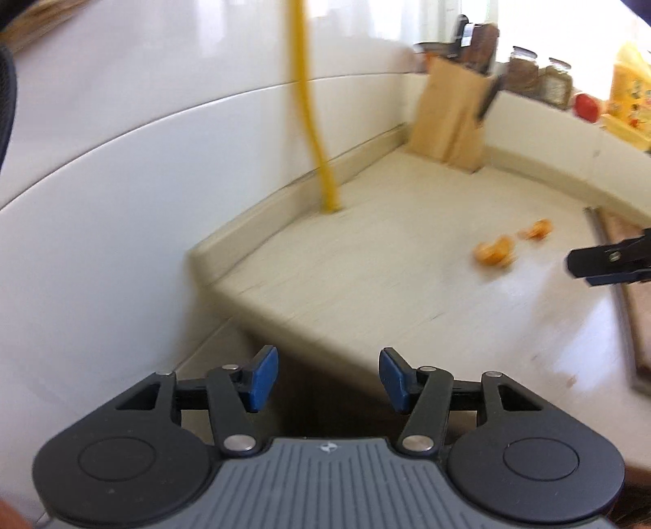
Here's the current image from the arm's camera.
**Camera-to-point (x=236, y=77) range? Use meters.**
0.239 m

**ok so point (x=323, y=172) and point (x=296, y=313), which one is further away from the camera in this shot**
point (x=323, y=172)

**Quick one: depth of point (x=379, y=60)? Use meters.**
0.440 m

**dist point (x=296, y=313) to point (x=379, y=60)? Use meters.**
0.483 m

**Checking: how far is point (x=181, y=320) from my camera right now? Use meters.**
0.298 m

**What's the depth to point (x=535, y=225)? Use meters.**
0.345 m

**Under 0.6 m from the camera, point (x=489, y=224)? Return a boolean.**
true

